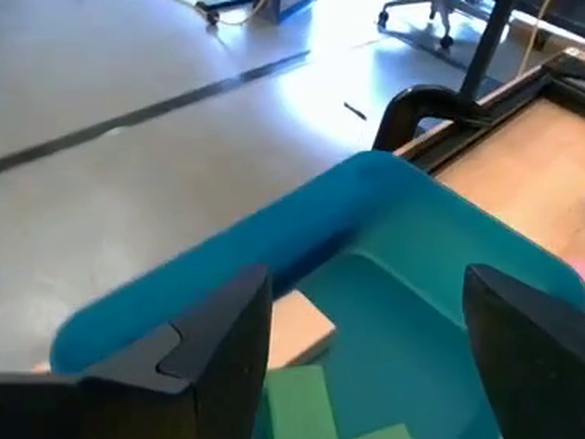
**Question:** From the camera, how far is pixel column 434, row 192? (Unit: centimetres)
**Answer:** Roughly 25.4 cm.

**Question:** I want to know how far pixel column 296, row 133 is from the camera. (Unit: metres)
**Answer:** Depth: 1.894 m.

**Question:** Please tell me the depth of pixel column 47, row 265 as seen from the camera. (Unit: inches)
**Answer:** About 51.5 in from the camera.

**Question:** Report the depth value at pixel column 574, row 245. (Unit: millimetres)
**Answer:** Depth: 336 mm.

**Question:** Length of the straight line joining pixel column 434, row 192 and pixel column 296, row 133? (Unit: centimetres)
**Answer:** Straight line: 167.0 cm.

